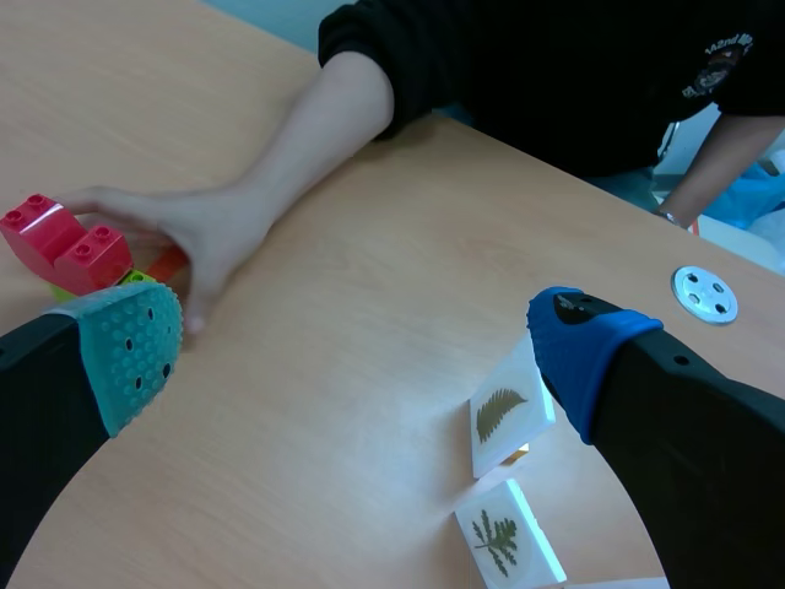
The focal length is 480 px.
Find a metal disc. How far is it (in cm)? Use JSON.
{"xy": [702, 291], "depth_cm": 52.7}
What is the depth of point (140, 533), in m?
0.29
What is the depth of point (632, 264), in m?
0.53
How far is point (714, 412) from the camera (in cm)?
6.9
